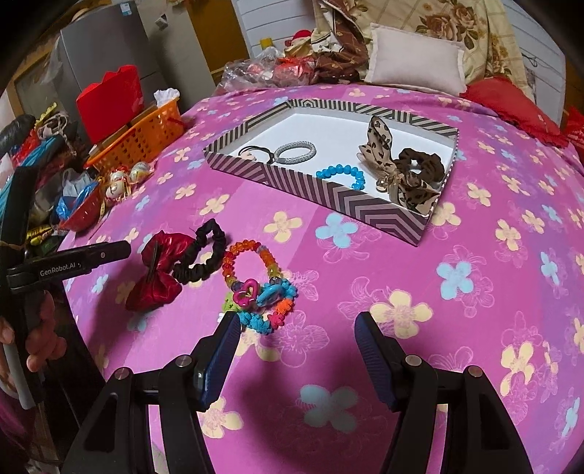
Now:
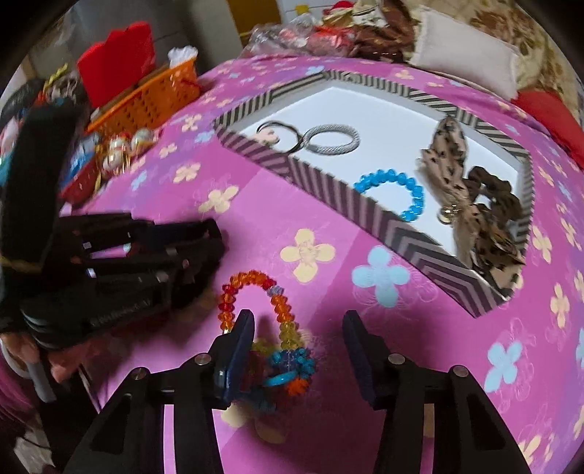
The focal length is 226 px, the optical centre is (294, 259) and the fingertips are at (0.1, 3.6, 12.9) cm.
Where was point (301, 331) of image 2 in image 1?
[283, 272]
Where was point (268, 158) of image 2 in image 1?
[249, 170]
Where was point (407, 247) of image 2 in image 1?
[349, 204]
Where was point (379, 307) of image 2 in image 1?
[337, 248]
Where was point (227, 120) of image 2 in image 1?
[215, 148]
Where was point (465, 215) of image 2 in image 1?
[394, 181]
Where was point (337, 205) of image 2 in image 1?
[301, 192]
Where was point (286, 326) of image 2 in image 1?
[272, 267]
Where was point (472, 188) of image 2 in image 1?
[401, 164]
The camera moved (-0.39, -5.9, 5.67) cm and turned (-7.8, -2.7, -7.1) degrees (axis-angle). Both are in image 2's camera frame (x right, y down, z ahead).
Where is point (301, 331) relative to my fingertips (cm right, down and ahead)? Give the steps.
Same point in image 1: (283, 272)
Lens distortion: small
With the camera's turn undone = (283, 272) rotated by (7.8, 2.7, 7.1) degrees = (294, 240)
Disparity in y = 240 - 331 = -91 px
Pixels from centre = 240 - 259 = -19 px
Depth = (focal length * move down - pixels from centre * move ahead) / disparity = (226 * (-5.9) - (-19) * 5.67) / (-91) = (-1333.4 - (-107.73)) / (-91) = -1225.67 / (-91) = 13.5 cm
Right of the camera: about 0.5 cm
Down from the camera: about 4.5 cm
Offset = (right, down, depth) - fingertips = (0.5, 4.5, 13.5) - (0.1, 3.6, 12.9) = (0.4, 0.9, 0.6) cm
Is that point where the fingertips would close? yes
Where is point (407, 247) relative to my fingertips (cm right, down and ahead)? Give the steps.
Same point in image 1: (349, 204)
Lens distortion: small
With the camera's turn undone = (349, 204) rotated by (7.8, 2.7, 7.1) degrees = (372, 178)
Disparity in y = 178 - 247 = -69 px
Pixels from centre = 178 - 259 = -81 px
Depth = (focal length * move down - pixels from centre * move ahead) / disparity = (226 * (-5.9) - (-81) * 5.67) / (-69) = (-1333.4 - (-459.27)) / (-69) = -874.13 / (-69) = 12.7 cm
Right of the camera: about 7.1 cm
Down from the camera: about -0.7 cm
Offset = (right, down, depth) - fingertips = (7.1, -0.7, 12.7) - (0.1, 3.6, 12.9) = (7.0, -4.3, -0.2) cm
Is that point where the fingertips would close? no
